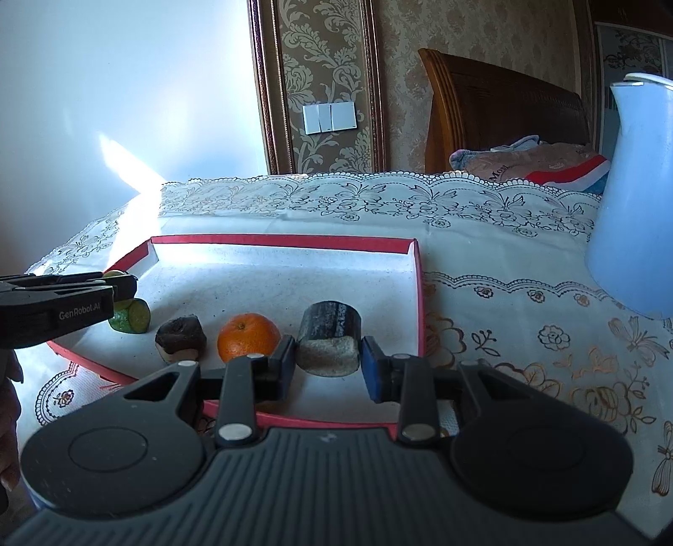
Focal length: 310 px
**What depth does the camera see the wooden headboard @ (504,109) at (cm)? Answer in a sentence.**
The range from the camera to the wooden headboard @ (504,109) is 112.9 cm.

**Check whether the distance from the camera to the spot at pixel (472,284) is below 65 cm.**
yes

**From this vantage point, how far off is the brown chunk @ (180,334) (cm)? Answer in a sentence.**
In this image, the depth of the brown chunk @ (180,334) is roughly 20.9 cm.

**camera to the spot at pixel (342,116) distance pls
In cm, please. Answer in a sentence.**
The estimated depth of the spot at pixel (342,116) from the camera is 89.7 cm.

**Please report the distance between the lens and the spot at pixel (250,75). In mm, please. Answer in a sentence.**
In camera coordinates, the spot at pixel (250,75) has a depth of 755 mm.

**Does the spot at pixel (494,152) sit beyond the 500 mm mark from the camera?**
yes

